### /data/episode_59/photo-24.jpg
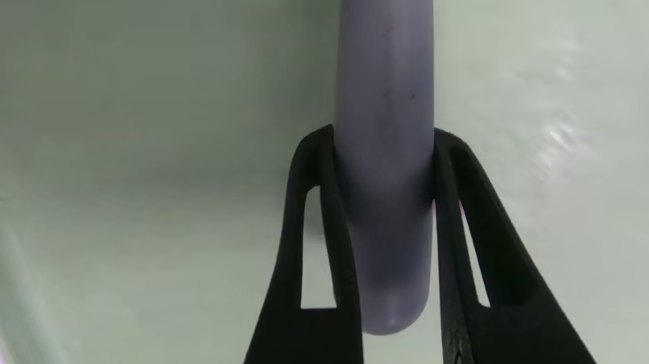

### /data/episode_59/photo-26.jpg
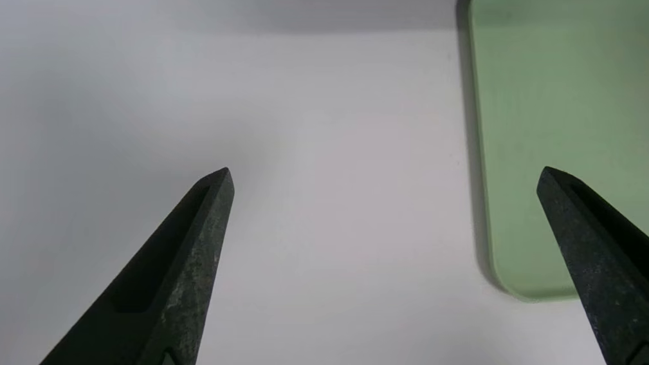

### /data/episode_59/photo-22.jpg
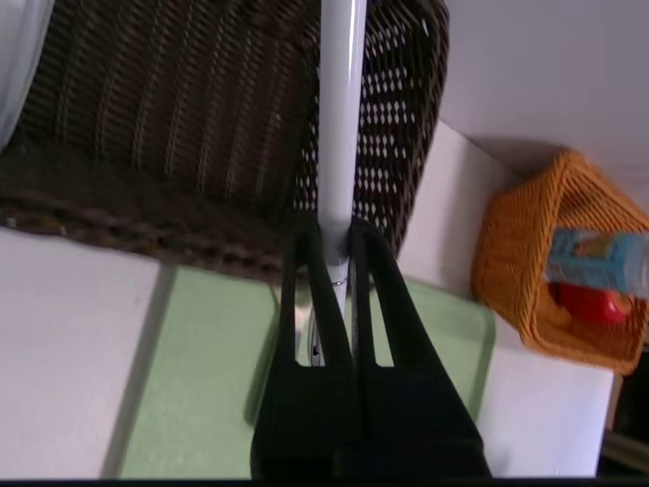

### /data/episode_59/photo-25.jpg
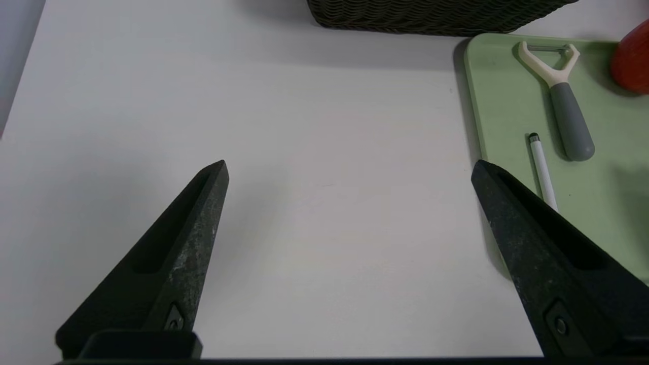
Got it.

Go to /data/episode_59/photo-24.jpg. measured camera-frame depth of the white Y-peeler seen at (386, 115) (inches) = 4.3
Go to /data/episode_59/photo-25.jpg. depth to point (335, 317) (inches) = 10.2
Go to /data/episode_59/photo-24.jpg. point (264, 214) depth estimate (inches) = 6.0
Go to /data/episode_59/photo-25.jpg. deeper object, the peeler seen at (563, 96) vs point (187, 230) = peeler seen at (563, 96)
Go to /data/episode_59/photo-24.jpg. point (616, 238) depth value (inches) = 6.3
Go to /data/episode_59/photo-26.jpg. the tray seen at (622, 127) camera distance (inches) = 13.1
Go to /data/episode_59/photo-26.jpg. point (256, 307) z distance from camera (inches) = 12.4
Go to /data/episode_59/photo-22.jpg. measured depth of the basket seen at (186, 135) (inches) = 11.3
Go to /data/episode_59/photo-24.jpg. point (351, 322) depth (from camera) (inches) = 3.1
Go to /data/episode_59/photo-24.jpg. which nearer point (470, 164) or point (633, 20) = point (470, 164)
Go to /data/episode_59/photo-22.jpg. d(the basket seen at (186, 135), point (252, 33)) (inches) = 3.6
